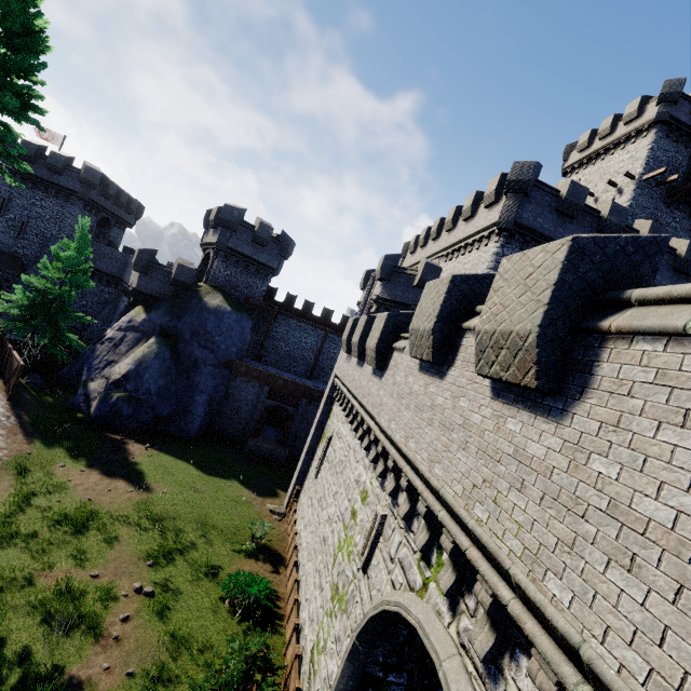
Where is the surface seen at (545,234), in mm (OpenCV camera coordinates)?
(11902, -6576, 20531)

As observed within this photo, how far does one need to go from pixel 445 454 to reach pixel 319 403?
22238mm

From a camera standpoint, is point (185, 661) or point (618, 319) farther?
point (185, 661)

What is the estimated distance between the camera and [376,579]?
7.54m

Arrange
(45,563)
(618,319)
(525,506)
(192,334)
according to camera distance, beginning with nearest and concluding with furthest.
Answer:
1. (618,319)
2. (525,506)
3. (45,563)
4. (192,334)

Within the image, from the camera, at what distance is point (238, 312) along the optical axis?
2755 cm

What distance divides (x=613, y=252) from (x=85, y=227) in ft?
97.7

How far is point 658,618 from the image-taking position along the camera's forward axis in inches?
95.8

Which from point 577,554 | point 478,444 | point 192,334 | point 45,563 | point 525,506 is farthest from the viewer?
point 192,334

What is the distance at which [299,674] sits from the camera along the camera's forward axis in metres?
9.89

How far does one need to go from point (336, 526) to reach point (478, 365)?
28.8 feet

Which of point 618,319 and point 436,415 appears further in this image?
point 436,415

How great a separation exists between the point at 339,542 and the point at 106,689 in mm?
6590

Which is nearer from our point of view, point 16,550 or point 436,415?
point 436,415

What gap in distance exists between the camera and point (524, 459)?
4105 mm

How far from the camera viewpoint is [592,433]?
3400 millimetres

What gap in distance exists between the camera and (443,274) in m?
27.5

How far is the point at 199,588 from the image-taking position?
1246 cm

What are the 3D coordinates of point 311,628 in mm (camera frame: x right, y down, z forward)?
(-1011, 8421, 10266)

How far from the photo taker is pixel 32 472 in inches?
597

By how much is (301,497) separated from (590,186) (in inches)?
1494

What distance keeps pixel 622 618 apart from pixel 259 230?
101 ft

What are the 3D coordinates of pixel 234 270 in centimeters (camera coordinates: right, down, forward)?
(-956, -648, 2984)
